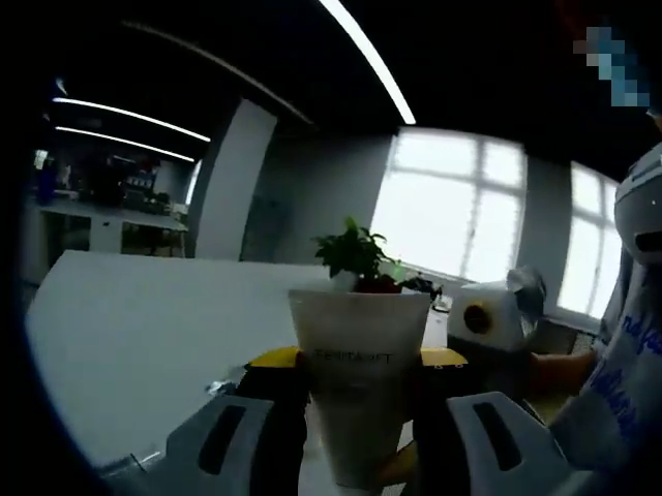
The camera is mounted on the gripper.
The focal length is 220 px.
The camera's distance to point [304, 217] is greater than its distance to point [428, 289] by 1.46 meters.
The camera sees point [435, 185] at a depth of 2.28 meters.
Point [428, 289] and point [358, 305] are 1.43 meters apart.
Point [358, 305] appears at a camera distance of 0.09 meters.
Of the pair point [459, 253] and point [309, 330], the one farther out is point [459, 253].
